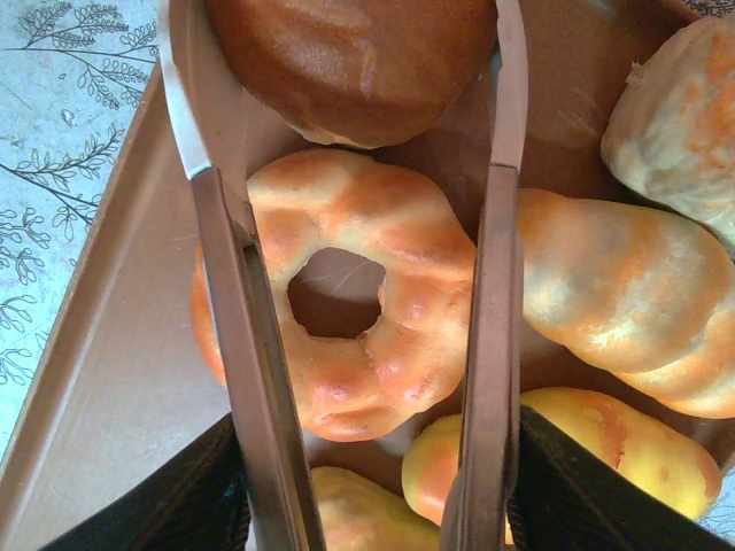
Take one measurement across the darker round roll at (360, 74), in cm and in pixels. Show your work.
Physical size ≈ 6.6 cm
Edge pixels: (234, 74), (477, 74)
Apparent size = 477 - 234 = 243 px
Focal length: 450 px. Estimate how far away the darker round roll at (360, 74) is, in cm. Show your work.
Distance = focal length · physical size / apparent size = 450 · 6.6 / 243 = 12.2 cm
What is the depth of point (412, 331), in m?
0.155
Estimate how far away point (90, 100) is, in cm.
16.1
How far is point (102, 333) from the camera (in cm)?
17.5
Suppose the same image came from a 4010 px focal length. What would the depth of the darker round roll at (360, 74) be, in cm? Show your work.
Distance = focal length · physical size / apparent size = 4010 · 6.6 / 243 = 108.9 cm
